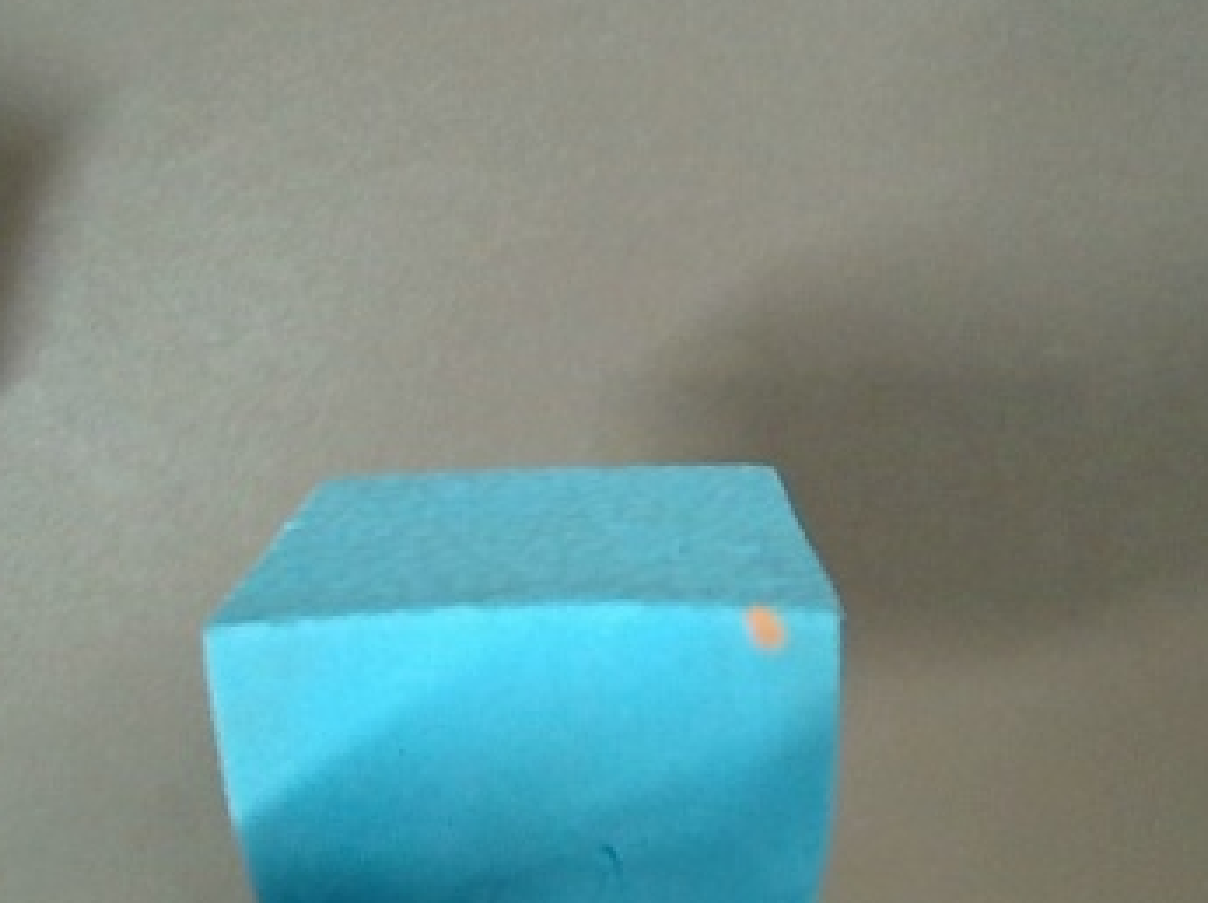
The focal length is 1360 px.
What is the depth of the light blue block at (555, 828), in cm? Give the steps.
Actual size ≈ 5.5 cm
Edge pixels: (244, 838), (829, 821)
Apparent size = √((829 - 244)² + (838 - 821)²) = 585 px
Depth = focal length × actual size / apparent size = 1360 × 5.5 / 585 = 12.8 cm
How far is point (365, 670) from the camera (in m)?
0.121
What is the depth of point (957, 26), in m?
0.225
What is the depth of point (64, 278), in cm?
25.4
